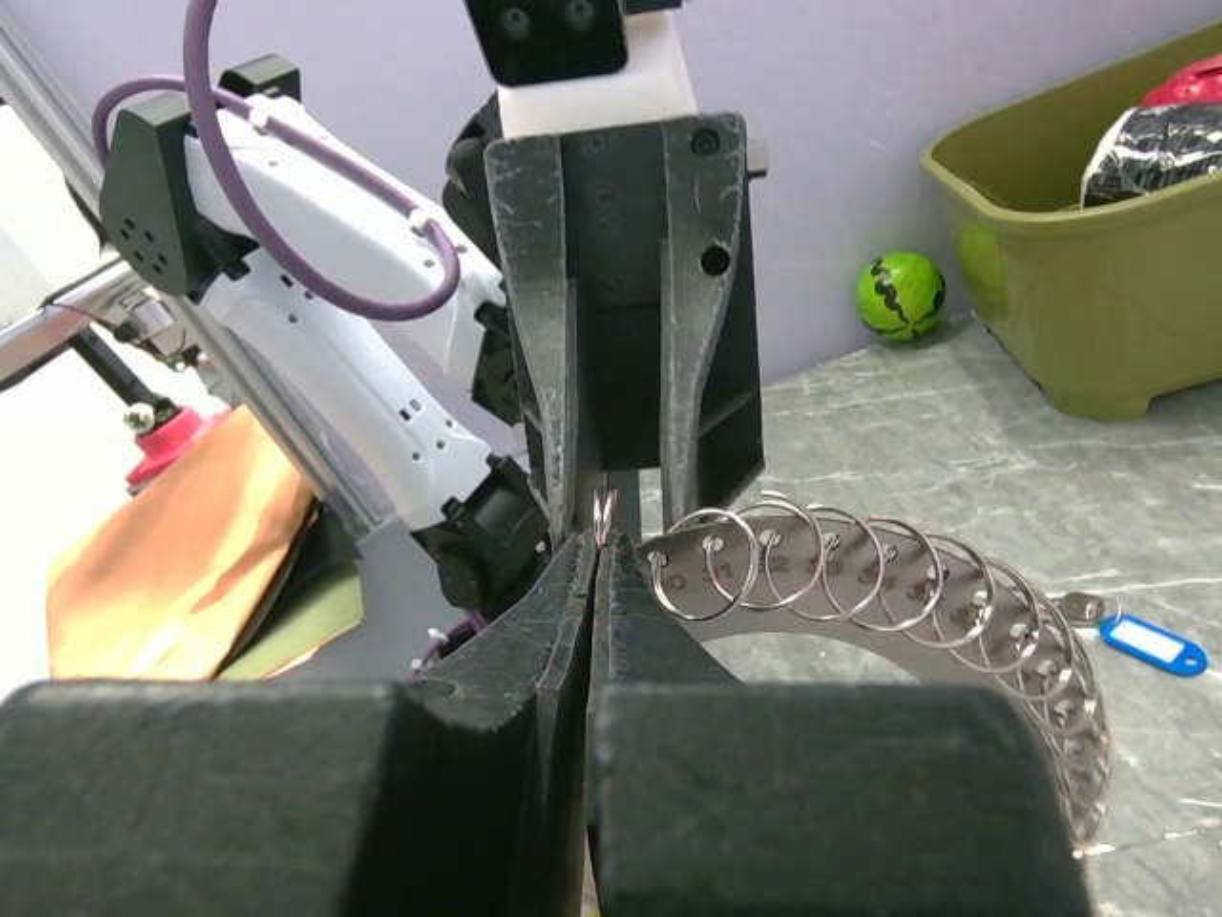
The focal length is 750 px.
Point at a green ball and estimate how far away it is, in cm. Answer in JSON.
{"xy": [902, 287], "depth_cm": 68.1}
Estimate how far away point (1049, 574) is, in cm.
45.0
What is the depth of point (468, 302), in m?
0.346
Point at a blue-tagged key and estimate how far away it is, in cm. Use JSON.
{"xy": [1152, 644], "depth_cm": 38.6}
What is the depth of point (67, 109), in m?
0.623
